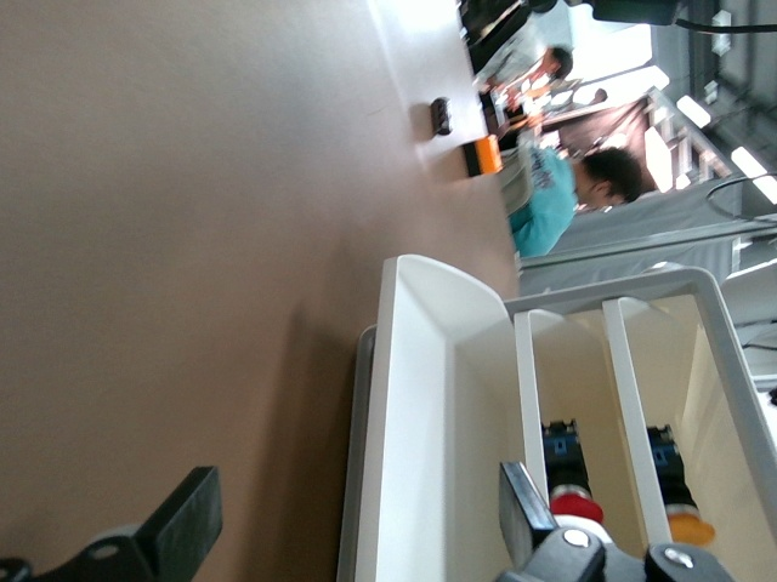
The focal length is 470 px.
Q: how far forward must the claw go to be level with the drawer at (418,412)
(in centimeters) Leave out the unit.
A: 17.2
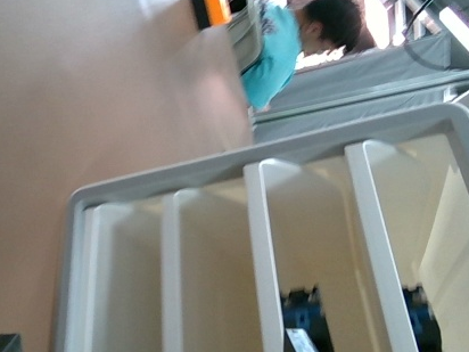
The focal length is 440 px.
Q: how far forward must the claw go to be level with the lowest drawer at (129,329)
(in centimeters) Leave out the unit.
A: 19.3
